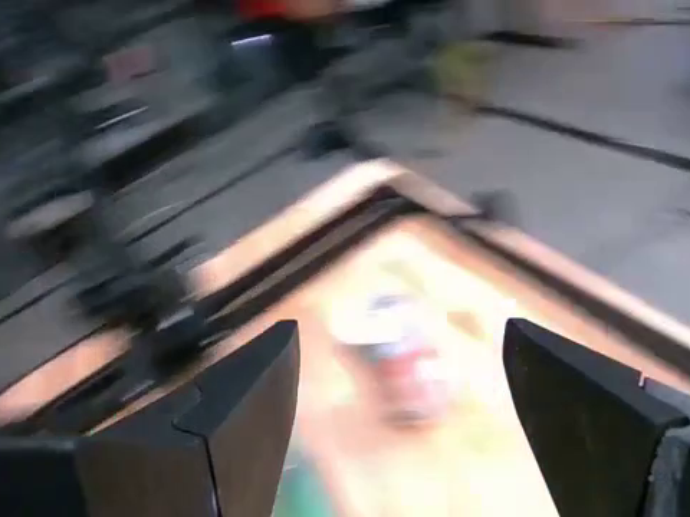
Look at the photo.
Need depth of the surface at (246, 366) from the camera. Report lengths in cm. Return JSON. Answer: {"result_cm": 8.0}
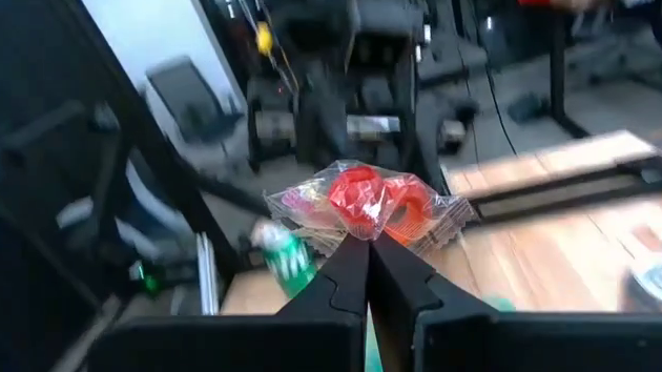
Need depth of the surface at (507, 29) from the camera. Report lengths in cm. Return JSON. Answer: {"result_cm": 306.7}
